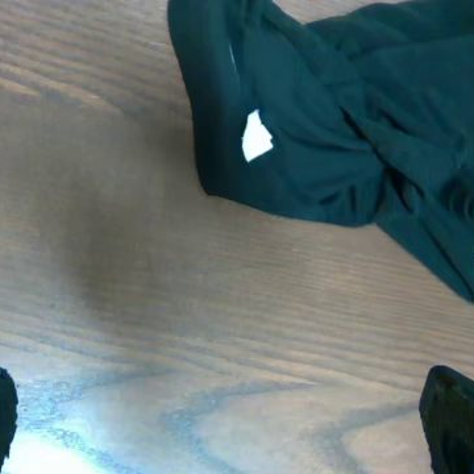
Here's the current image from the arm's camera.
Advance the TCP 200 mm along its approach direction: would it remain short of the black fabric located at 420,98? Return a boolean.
True
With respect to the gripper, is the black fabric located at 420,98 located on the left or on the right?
Right
